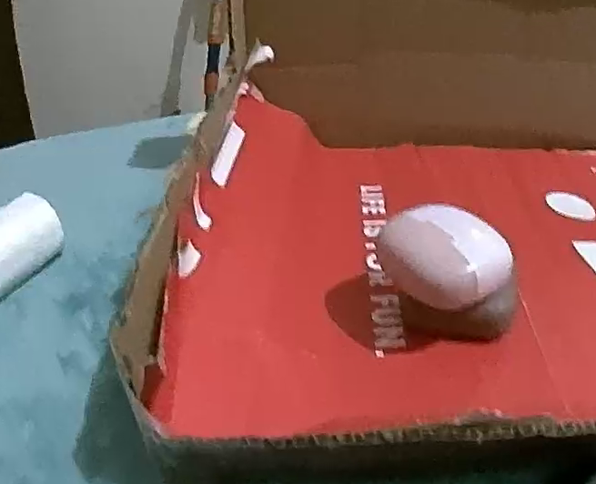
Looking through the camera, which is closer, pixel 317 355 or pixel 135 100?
pixel 317 355

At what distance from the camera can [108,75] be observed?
1431 mm

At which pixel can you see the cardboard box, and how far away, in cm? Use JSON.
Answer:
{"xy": [536, 429], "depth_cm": 13.6}

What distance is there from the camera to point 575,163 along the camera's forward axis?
0.354 m

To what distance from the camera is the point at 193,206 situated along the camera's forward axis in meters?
0.235

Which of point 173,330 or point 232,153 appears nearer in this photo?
point 173,330

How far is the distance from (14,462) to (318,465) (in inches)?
4.99

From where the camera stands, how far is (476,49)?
1.104 ft

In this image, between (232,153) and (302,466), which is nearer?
(302,466)

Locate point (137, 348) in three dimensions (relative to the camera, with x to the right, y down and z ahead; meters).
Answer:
(-0.045, 0.028, 0.151)

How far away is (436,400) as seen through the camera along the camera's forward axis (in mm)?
195

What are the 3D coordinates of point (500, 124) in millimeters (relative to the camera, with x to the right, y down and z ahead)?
(133, -84, 363)

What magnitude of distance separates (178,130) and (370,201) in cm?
19.8

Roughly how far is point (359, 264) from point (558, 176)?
16.4cm

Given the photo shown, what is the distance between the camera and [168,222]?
0.199 metres

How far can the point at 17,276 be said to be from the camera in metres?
0.280

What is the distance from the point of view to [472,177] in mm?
336

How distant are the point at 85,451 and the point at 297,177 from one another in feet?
0.613
